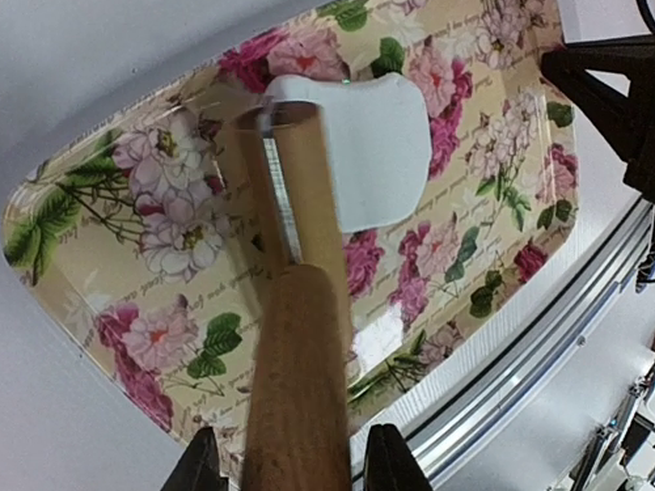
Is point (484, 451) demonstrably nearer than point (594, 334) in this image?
Yes

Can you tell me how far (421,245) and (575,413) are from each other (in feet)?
1.58

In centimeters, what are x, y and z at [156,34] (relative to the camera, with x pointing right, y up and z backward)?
(-5.9, 7.3, -13.4)

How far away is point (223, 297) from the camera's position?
0.19 metres

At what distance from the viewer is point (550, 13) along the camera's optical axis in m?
0.22

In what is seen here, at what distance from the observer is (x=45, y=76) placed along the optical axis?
120 mm

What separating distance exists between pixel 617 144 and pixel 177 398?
0.27 metres

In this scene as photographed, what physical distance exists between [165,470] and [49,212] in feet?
0.50

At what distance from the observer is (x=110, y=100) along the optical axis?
5.31 inches

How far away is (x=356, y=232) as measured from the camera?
0.21 metres

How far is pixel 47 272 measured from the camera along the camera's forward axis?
0.460 ft

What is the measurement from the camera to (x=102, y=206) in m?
0.15

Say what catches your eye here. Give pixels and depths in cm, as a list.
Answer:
- wooden pin [298,360]: 10.8 cm
- dough [374,151]: 19.2 cm
- flowered tray [114,269]: 15.7 cm

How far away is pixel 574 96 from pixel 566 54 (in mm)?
26

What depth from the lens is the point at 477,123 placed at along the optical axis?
0.23 metres

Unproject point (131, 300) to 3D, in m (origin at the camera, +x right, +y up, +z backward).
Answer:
(-0.078, -0.023, -0.166)

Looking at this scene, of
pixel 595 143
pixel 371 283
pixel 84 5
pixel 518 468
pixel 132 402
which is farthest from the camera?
pixel 518 468

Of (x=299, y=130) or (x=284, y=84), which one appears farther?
(x=284, y=84)
